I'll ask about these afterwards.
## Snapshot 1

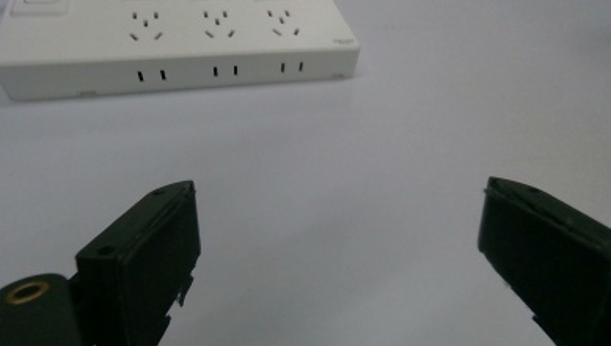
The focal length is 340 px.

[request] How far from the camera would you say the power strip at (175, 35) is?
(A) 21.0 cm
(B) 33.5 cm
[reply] A
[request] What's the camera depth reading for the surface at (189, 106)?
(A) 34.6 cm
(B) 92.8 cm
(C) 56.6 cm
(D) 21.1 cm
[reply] D
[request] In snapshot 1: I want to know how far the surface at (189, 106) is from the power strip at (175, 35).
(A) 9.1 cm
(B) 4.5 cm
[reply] B
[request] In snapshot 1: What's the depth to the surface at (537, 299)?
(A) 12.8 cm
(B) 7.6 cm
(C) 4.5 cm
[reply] B
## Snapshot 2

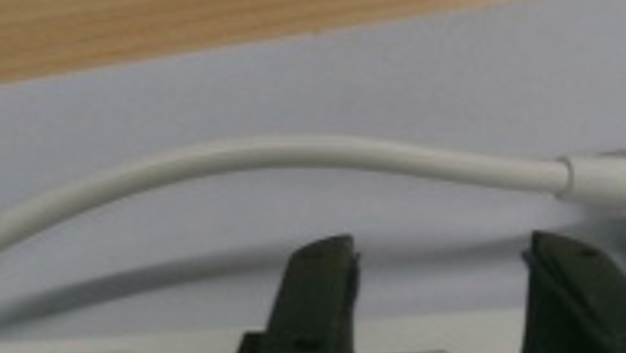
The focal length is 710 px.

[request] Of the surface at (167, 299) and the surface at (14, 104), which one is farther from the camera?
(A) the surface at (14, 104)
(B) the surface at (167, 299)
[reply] A
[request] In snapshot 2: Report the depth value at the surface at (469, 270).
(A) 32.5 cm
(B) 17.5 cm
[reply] B
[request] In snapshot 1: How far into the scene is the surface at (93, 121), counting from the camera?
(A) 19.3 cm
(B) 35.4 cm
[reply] A
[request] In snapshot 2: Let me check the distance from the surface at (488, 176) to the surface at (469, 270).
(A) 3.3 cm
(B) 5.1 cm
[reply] A
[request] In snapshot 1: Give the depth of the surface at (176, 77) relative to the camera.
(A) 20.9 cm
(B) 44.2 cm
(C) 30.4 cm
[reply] A
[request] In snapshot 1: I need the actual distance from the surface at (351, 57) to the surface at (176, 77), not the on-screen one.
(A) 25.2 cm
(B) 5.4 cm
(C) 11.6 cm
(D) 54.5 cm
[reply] C
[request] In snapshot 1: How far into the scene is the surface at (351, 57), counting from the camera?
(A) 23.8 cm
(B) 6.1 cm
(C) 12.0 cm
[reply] A
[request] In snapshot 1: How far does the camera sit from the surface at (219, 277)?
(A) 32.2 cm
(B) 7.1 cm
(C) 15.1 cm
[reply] C
